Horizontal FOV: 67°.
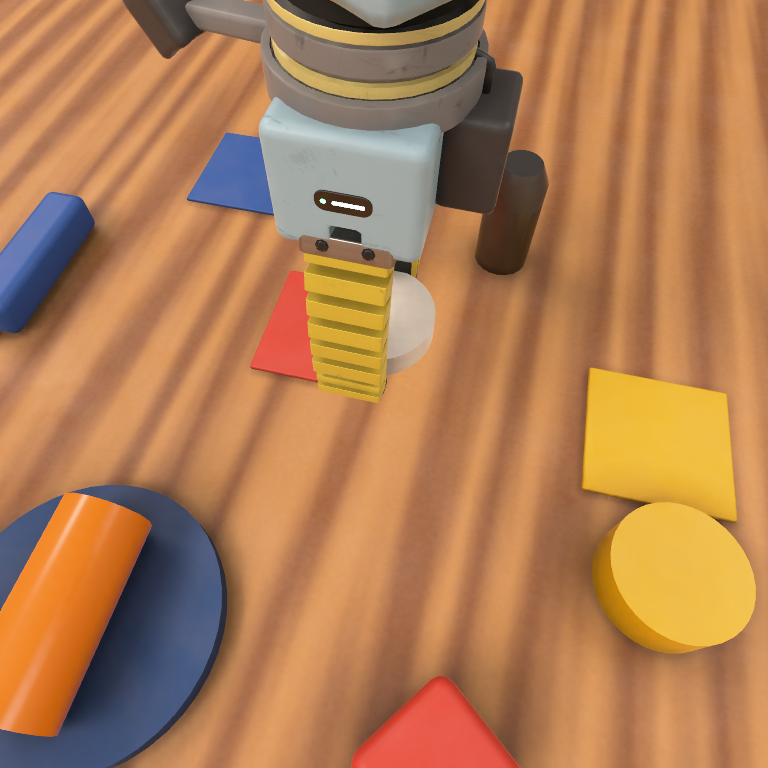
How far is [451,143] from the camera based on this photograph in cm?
18.2

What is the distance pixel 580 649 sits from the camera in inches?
13.31

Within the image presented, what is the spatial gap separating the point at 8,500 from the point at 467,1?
397mm

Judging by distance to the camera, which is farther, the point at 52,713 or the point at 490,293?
the point at 490,293

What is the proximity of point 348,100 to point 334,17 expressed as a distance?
20 mm

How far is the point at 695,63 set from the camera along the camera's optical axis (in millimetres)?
652

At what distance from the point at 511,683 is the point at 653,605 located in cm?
9.1

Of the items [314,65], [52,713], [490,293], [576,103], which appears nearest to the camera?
[314,65]

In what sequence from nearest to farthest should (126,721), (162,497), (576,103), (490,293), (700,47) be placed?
1. (126,721)
2. (162,497)
3. (490,293)
4. (576,103)
5. (700,47)

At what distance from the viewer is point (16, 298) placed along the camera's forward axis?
43.7 cm

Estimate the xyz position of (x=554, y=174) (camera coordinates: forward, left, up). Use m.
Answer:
(0.554, -0.164, 0.201)

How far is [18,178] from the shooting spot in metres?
0.55

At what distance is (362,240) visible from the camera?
193 mm

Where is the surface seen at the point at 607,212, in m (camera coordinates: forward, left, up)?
(0.527, -0.204, 0.157)

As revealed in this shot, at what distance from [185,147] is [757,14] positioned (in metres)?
0.70

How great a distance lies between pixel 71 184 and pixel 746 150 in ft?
2.15

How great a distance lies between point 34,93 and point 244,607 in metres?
0.59

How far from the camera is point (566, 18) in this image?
2.298 feet

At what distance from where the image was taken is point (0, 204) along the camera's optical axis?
52.9cm

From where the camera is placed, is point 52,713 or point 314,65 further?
point 52,713

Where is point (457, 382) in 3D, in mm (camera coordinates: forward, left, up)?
(432, -55, 1)

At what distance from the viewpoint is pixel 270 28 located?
16.1 centimetres

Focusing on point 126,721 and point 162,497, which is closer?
point 126,721
